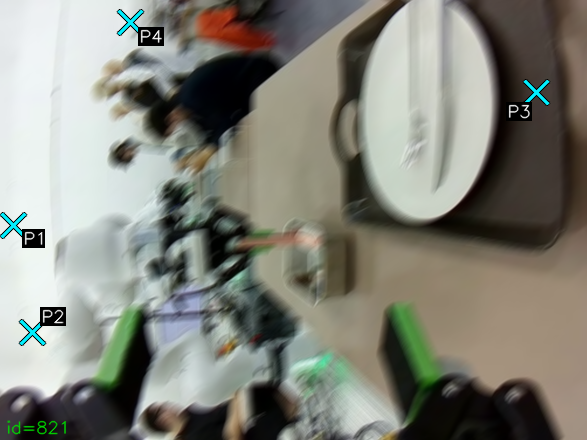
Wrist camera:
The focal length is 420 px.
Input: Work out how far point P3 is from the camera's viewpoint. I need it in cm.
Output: around 32 centimetres
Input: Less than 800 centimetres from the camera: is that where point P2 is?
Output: yes
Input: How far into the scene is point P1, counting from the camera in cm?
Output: around 370 centimetres
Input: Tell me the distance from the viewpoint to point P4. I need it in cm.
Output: around 389 centimetres
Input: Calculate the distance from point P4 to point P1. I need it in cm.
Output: around 246 centimetres
